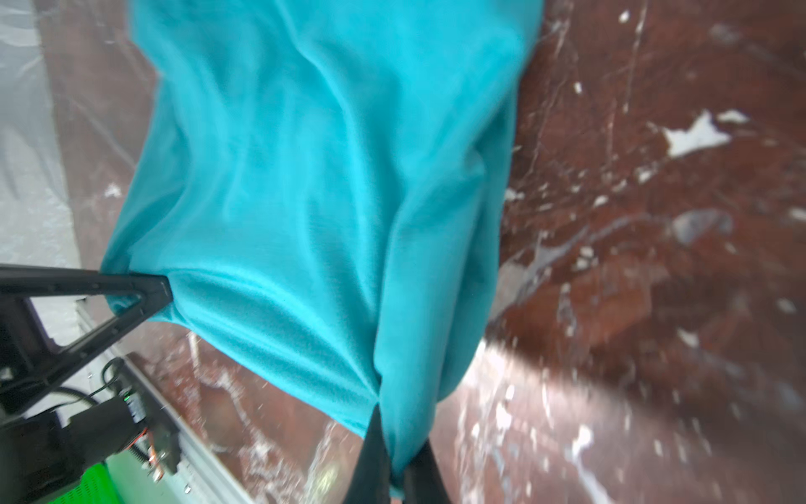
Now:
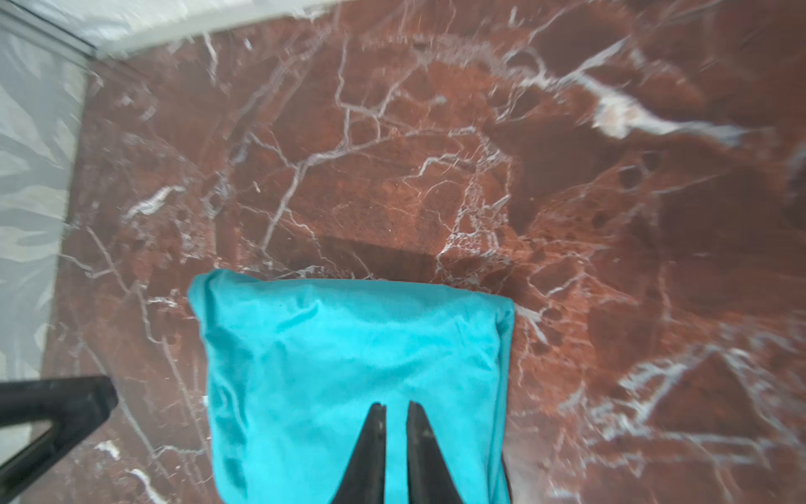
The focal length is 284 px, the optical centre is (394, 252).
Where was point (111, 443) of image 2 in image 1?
[113, 185]
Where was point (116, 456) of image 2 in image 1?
[118, 195]
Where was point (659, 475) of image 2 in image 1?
out of view
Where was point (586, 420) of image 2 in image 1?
out of view
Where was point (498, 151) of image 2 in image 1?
out of view
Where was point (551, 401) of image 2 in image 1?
out of view
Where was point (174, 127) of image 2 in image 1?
out of view
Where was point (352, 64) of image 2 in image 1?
out of view
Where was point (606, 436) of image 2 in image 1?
out of view
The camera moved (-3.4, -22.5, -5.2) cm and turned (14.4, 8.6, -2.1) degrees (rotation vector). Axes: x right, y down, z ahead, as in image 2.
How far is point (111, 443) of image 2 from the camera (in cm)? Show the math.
Same point in image 1: (113, 185)
Lens distortion: small, but non-square pixels can throw off triangulation
Depth ≈ 34.0 cm
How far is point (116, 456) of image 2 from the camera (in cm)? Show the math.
Same point in image 1: (118, 195)
Lens distortion: small, but non-square pixels can throw off triangulation
Depth ≈ 33.5 cm
